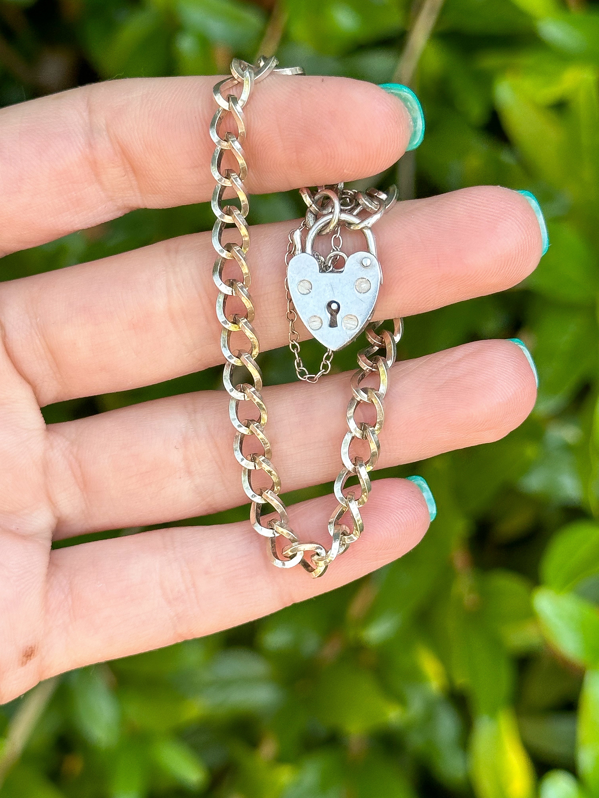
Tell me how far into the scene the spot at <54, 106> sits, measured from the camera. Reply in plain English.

From the look of it, the spot at <54, 106> is 16.2 centimeters from the camera.

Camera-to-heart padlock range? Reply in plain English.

The heart padlock sits 16.1 centimeters from the camera.

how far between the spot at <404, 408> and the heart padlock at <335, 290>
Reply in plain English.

The distance of the spot at <404, 408> from the heart padlock at <335, 290> is about 2.0 centimeters.

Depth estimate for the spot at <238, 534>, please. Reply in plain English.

The camera depth at the spot at <238, 534> is 16.7 centimeters.

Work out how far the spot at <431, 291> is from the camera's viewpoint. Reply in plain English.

From the lens, the spot at <431, 291> is about 16.0 centimeters away.

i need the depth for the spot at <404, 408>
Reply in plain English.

The camera sees the spot at <404, 408> at a depth of 16.3 centimeters.

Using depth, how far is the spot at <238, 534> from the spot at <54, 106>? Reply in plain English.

The spot at <238, 534> and the spot at <54, 106> are 6.7 centimeters apart.

